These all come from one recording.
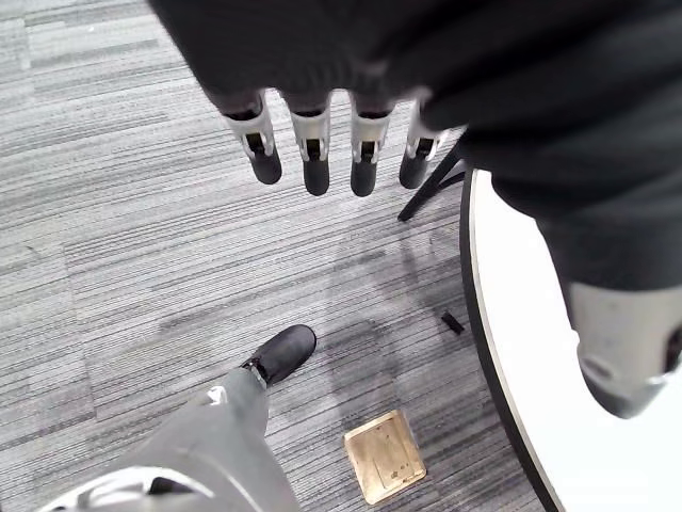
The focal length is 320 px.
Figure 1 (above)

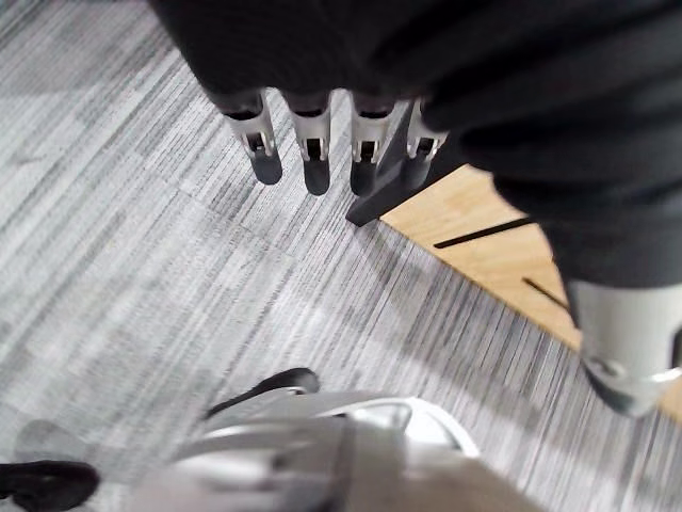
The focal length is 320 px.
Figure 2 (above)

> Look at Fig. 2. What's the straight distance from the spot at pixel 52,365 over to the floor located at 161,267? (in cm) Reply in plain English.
Straight-line distance, the spot at pixel 52,365 to the floor located at 161,267: 18.5 centimeters.
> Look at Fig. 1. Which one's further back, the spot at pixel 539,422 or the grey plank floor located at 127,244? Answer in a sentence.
Of the spot at pixel 539,422 and the grey plank floor located at 127,244, the one sitting further away is the grey plank floor located at 127,244.
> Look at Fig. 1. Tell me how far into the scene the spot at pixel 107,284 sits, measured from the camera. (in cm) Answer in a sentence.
From the lens, the spot at pixel 107,284 is about 54.1 centimeters away.
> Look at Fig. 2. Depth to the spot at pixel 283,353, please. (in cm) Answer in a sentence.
Measured from the camera, the spot at pixel 283,353 is 51.7 centimeters away.
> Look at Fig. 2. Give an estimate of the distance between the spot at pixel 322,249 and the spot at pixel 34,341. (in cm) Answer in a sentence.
Going straight from the spot at pixel 322,249 to the spot at pixel 34,341 covers 42.1 centimeters.
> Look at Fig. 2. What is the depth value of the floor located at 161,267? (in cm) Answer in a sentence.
From the look of it, the floor located at 161,267 is 48.9 centimeters from the camera.
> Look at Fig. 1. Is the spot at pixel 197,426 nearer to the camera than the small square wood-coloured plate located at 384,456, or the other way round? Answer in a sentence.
Between the small square wood-coloured plate located at 384,456 and the spot at pixel 197,426, the one closer to the camera is the spot at pixel 197,426.
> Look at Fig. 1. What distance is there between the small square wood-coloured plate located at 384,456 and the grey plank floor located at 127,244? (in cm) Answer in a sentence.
As the crow flies, the small square wood-coloured plate located at 384,456 to the grey plank floor located at 127,244 is 56.2 centimeters.
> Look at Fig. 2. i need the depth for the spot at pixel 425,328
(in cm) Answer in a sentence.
Looking through the camera, the spot at pixel 425,328 is about 59.6 centimeters away.
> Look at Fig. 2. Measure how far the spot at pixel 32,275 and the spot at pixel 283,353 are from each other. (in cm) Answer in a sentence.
The vector from the spot at pixel 32,275 to the spot at pixel 283,353 has a length of 36.4 centimeters.
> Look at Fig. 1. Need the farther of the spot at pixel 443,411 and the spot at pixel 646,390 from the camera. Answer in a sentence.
When the spot at pixel 443,411 and the spot at pixel 646,390 are compared by camera distance, the farther is the spot at pixel 443,411.
